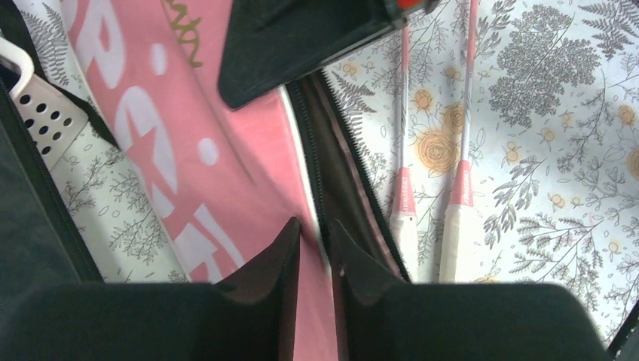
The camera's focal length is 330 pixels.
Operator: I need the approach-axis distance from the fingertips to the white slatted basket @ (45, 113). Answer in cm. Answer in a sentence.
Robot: For the fingertips to be even with the white slatted basket @ (45, 113), the arm must advance 12.6cm.
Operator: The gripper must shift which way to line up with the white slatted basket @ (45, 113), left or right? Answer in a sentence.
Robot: With respect to the fingers, the white slatted basket @ (45, 113) is located on the left.
